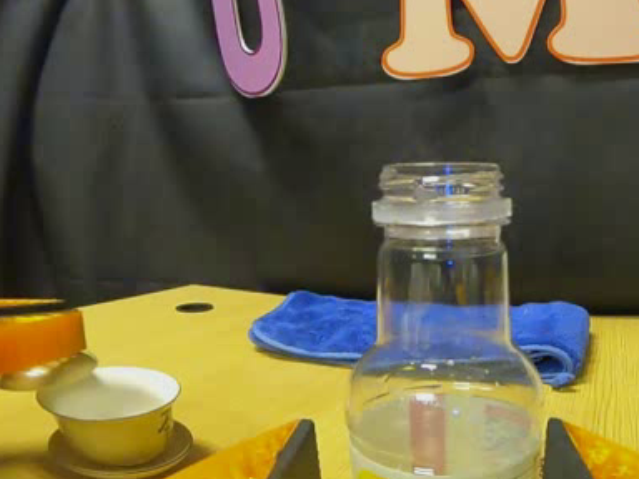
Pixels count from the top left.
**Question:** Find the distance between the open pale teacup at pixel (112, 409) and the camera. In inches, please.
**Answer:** ~11.4in

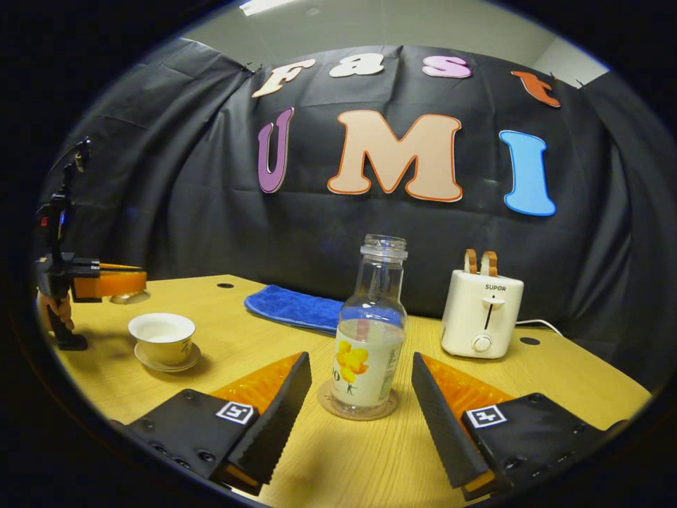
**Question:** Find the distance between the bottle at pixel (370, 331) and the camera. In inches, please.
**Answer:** ~6.4in

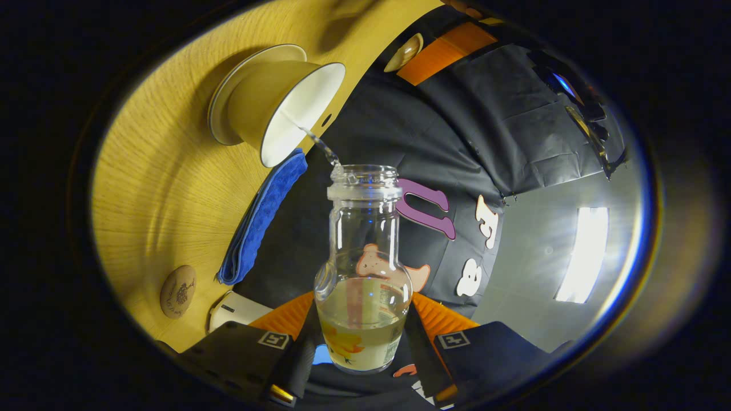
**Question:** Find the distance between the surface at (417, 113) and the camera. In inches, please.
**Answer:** ~34.5in

